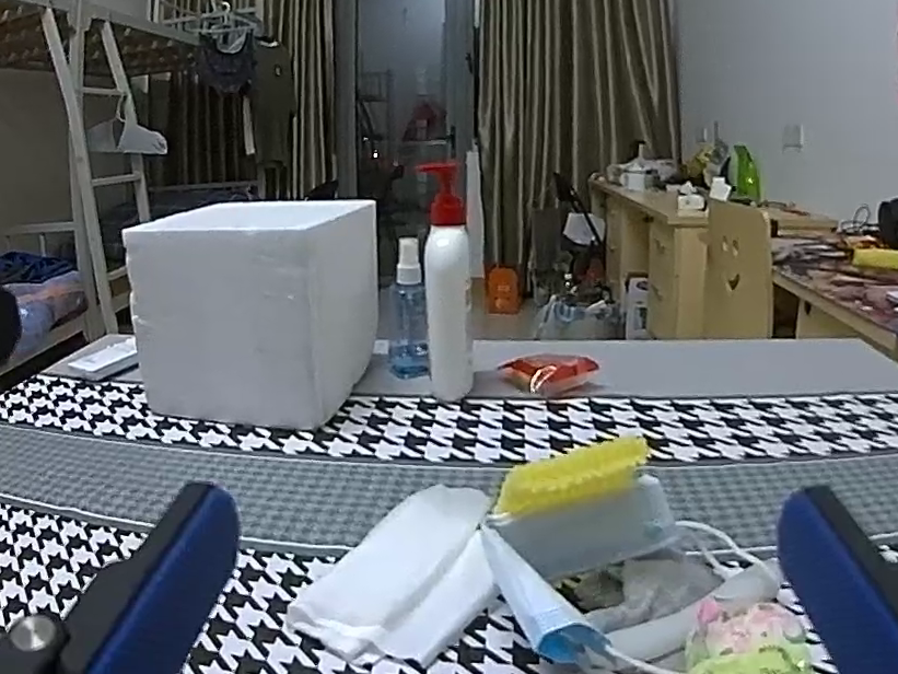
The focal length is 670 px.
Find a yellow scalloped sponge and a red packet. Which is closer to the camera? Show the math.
Yellow scalloped sponge: at (573, 476), depth ≈ 28.2 cm
Red packet: at (549, 372), depth ≈ 57.9 cm
Compare the depths: 28.2 < 57.9
Closer to the camera: yellow scalloped sponge
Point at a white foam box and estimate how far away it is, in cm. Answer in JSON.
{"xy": [253, 308], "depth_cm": 48.0}
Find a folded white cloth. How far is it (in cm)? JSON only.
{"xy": [401, 589], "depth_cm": 30.0}
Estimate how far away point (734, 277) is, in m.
1.34
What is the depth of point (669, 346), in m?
0.71
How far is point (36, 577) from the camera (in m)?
0.28
